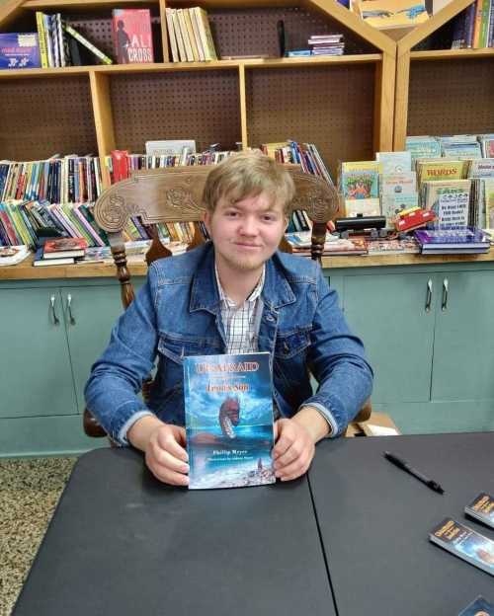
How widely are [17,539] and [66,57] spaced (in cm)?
194

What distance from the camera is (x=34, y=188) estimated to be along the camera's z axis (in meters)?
2.54

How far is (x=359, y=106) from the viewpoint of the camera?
2.72m

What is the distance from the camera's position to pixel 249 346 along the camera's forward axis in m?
1.28

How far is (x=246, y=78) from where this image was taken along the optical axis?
8.80ft

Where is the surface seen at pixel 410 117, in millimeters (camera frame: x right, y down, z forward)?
(807, -939, 2756)

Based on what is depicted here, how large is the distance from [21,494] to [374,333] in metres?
1.55

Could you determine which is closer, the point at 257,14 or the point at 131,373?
the point at 131,373

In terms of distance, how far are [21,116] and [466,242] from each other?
2.14 m

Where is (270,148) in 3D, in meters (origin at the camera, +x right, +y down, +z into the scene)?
(0.11, -0.73, 2.55)

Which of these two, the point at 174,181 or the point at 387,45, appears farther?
the point at 387,45

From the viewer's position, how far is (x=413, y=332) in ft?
7.57

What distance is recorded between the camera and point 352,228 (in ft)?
7.59

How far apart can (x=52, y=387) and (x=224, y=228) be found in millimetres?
1504

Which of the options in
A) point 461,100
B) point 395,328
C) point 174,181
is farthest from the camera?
point 461,100

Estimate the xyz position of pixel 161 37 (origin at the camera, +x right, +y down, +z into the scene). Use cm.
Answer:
(-38, -122, 251)

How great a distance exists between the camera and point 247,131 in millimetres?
2768

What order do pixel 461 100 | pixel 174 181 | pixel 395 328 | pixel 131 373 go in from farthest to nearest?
1. pixel 461 100
2. pixel 395 328
3. pixel 174 181
4. pixel 131 373

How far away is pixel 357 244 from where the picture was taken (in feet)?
7.21

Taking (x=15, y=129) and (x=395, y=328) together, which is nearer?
(x=395, y=328)

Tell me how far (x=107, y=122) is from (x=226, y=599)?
2.35 meters

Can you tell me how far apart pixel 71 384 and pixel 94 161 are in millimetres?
1002

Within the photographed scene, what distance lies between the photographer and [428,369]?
2.37 meters
